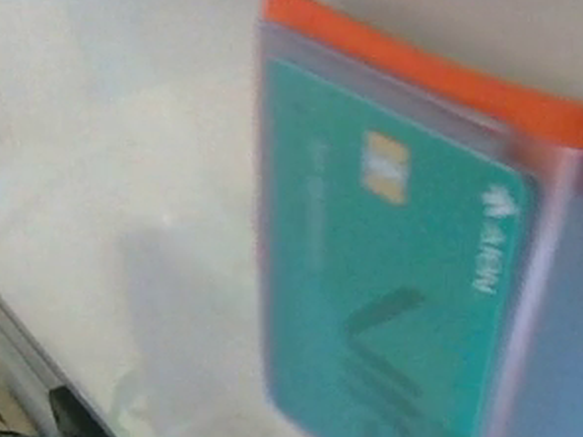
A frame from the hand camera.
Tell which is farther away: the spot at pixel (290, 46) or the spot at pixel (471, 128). the spot at pixel (290, 46)
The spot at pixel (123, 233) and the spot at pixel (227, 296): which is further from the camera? the spot at pixel (123, 233)
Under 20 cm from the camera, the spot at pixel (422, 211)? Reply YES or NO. YES
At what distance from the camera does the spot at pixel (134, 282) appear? 30.1 cm
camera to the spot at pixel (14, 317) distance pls 54.0 cm
